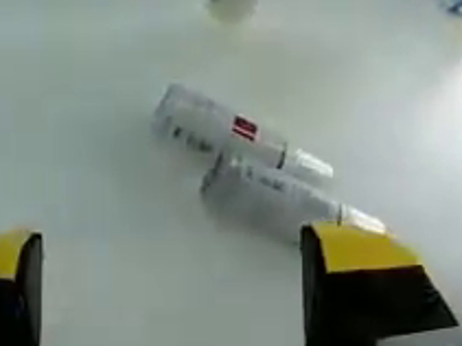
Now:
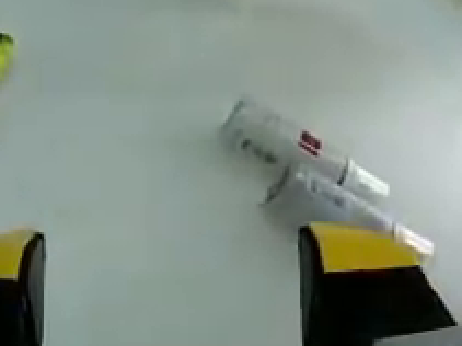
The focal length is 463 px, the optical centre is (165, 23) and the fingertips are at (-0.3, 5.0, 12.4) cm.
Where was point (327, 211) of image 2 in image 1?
[266, 196]
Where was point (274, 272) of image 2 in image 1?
[216, 260]
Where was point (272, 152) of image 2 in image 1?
[205, 139]
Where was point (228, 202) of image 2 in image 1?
[162, 191]
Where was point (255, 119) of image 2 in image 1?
[185, 105]
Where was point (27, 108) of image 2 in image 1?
out of view
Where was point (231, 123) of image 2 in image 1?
[160, 111]
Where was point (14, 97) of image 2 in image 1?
out of view
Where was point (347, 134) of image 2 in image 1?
[282, 117]
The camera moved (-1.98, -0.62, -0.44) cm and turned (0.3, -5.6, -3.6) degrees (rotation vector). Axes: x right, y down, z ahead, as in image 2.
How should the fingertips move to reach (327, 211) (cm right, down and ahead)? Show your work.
Match in image 1: (266, 196)
Lens distortion: too large to triangulate
Depth by eye ≈ 23.9 cm
Right of the camera ≈ 9.3 cm
Down from the camera ≈ 10.8 cm
Offset = (right, down, depth) - fingertips = (9.3, 10.8, 23.9) - (-0.3, 5.0, 12.4) = (9.6, 5.8, 11.5) cm
Between the fingers? no
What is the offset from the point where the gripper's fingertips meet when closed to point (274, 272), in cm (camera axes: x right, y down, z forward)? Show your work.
Match in image 1: (216, 260)
Lens distortion: too large to triangulate
Depth by eye ≈ 22.2 cm
Right of the camera ≈ 6.0 cm
Down from the camera ≈ 13.6 cm
Offset = (right, down, depth) - fingertips = (6.0, 13.6, 22.2) - (-0.3, 5.0, 12.4) = (6.3, 8.6, 9.8) cm
Between the fingers? no
